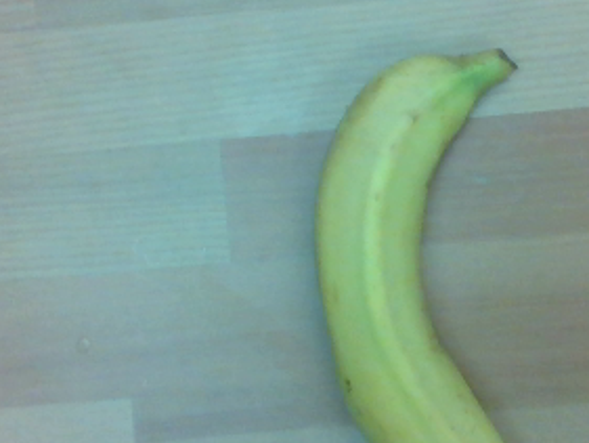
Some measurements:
Operator: How much distance lies between the reddish-brown wooden tabletop @ column 76, row 3 and the banana @ column 403, row 318, point to point?
Robot: About 159 millimeters.
Operator: How much distance lies between the spot at column 22, row 45 and the spot at column 229, row 116, point to point?
Robot: About 77 millimeters.
Operator: How much distance lies between the spot at column 441, row 40 and the spot at column 328, row 435, point to point?
Robot: About 140 millimeters.
Operator: How much distance lies between the spot at column 334, row 324 and the spot at column 328, row 51, point to point?
Robot: About 95 millimeters.
Operator: depth of the spot at column 328, row 435
Robot: Roughly 432 millimeters.
Operator: From where this photo was taken, how far away is the spot at column 334, row 324?
Robot: I'd say 409 millimeters.
Operator: Estimate the camera's range to the reddish-brown wooden tabletop @ column 76, row 3.
Robot: Looks like 443 millimeters.
